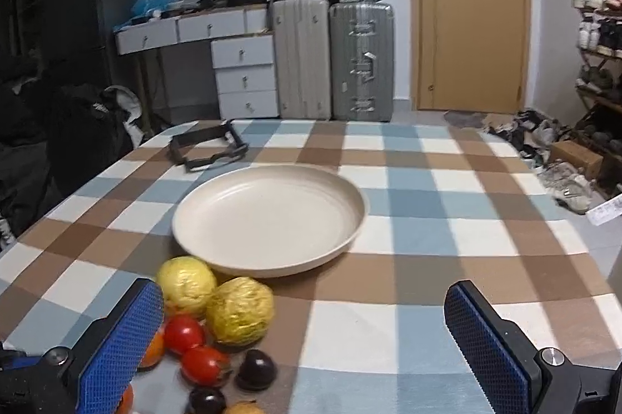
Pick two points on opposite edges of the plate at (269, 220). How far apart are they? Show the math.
Real span ≈ 19.1 cm
Opposite edges: (171, 221), (364, 221)
Apparent span = 364 - 171 = 193 px
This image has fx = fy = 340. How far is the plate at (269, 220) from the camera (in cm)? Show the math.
Distance from the camera = focal length * real span / apparent span = 340 * 19.1 / 193 = 33.6 cm
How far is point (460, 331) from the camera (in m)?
0.092
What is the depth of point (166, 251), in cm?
32.2
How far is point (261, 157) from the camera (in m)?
0.523
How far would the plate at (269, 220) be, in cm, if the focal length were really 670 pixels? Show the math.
Distance from the camera = focal length * real span / apparent span = 670 * 19.1 / 193 = 66.3 cm
